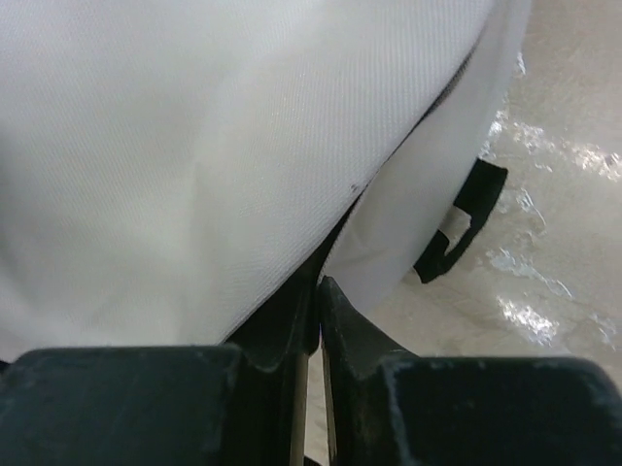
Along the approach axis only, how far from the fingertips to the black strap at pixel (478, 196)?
5.3 centimetres.

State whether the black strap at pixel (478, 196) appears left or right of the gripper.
Right.

